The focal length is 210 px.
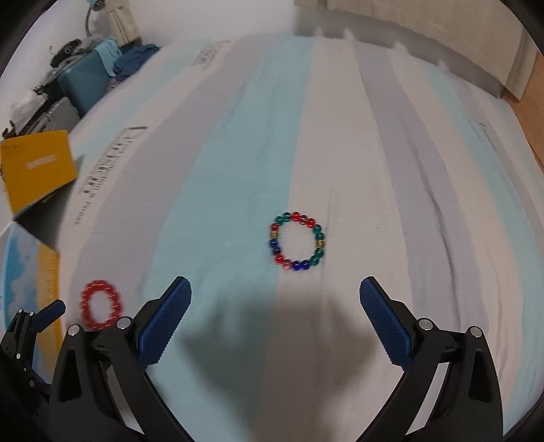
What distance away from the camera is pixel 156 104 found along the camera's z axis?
41.3 centimetres

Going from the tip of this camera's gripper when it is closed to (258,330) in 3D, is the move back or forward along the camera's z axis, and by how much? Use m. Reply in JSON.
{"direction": "forward", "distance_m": 0.042}

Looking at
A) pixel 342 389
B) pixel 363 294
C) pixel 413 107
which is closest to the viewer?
pixel 363 294

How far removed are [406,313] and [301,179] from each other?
0.702 feet

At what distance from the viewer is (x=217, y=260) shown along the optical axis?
0.207m

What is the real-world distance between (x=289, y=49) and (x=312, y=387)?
2.746ft

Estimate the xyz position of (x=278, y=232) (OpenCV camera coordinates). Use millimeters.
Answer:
(1, 12, 224)

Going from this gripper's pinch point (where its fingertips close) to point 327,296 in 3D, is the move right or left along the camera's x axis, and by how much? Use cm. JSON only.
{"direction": "right", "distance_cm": 4.6}

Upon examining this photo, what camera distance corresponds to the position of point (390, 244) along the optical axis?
0.211 metres

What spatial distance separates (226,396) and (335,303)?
0.139 m

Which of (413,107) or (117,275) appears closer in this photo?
(117,275)

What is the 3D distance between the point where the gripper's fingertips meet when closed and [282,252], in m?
0.083

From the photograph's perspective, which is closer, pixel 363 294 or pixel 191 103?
pixel 363 294

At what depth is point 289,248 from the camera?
0.703 feet

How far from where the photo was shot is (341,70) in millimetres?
455

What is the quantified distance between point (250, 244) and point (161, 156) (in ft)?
0.743

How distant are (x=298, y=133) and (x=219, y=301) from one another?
0.267 metres

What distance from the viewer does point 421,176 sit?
0.267 meters

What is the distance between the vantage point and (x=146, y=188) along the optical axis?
0.262 metres

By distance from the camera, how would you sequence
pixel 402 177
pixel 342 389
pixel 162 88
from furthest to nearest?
pixel 162 88 > pixel 402 177 > pixel 342 389

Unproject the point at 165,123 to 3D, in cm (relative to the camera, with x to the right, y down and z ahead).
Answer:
(-23.5, -20.5, 35.6)

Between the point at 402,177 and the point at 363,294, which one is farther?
the point at 402,177

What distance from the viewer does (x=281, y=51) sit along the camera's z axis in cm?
52.6

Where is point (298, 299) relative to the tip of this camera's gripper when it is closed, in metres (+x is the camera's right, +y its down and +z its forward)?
(0.018, 0.036, 0.057)

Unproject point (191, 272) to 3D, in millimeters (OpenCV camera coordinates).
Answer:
(-90, 53, 199)

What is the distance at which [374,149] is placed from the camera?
0.295 m

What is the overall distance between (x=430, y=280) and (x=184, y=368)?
0.906 ft
